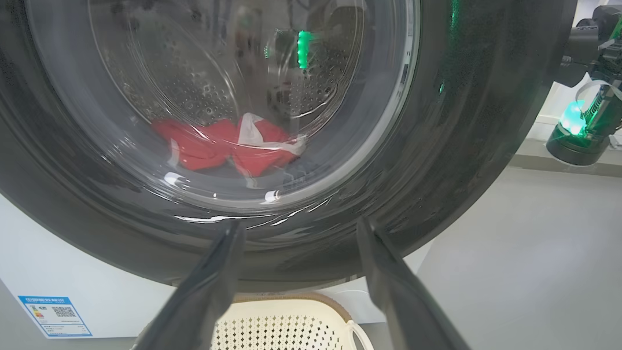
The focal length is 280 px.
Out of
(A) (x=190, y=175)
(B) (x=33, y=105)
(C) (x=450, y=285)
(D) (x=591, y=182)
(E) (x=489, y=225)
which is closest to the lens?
(B) (x=33, y=105)

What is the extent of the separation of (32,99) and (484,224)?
3.519ft

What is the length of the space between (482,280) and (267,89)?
2.297 feet

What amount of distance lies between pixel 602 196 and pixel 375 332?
137.5 centimetres

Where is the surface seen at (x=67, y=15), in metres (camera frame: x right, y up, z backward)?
(-0.208, 0.138, -0.242)

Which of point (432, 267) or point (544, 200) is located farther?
point (544, 200)

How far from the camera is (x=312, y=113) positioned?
353 millimetres

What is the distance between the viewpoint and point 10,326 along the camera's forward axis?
0.43m

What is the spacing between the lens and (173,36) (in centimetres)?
30.9

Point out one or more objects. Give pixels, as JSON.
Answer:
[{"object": "door", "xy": [460, 121]}]

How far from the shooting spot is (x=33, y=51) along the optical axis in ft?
0.75

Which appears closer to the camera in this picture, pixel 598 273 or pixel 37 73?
pixel 37 73

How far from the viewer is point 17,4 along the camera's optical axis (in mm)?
210

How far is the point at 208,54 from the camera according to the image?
0.33m

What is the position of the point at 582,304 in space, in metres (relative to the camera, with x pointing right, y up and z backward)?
(0.691, -0.326, -0.661)

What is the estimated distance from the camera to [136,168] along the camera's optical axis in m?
0.30

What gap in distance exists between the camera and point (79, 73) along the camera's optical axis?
26.0cm

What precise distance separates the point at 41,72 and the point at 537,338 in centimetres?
90.5
